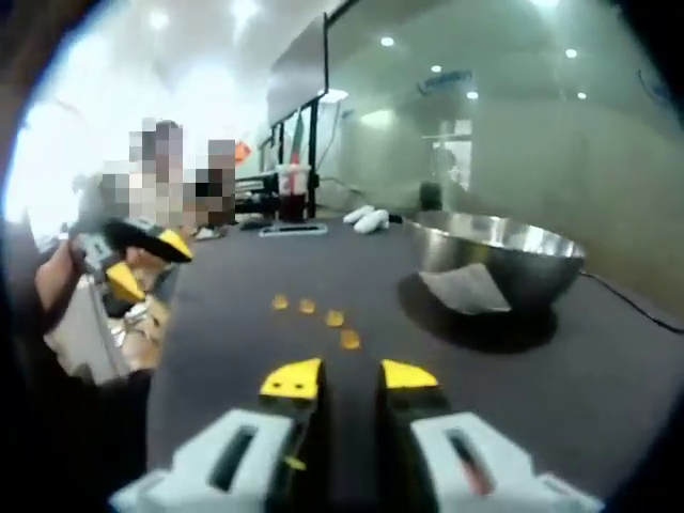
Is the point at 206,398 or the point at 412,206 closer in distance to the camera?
the point at 206,398

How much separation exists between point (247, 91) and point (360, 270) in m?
2.808

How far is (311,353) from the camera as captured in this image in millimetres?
156

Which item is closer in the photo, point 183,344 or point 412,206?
point 183,344

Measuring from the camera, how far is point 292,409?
6.3 cm

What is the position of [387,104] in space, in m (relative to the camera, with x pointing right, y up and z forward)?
(0.154, 0.663, 0.786)

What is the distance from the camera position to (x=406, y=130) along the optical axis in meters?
0.746

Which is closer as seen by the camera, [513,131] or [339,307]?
[339,307]

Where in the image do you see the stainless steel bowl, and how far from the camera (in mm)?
(502,267), 117 mm

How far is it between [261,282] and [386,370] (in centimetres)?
21.7

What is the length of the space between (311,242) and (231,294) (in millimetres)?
250

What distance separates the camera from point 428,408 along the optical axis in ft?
0.209

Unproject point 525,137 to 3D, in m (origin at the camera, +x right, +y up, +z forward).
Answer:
(0.446, 0.313, 0.382)

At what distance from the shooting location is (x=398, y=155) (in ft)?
2.690

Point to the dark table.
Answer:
[599,375]

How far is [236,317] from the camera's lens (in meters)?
0.190

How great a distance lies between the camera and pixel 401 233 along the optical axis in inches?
22.24

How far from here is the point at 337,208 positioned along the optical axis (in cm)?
133.6

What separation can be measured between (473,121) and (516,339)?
0.631 m
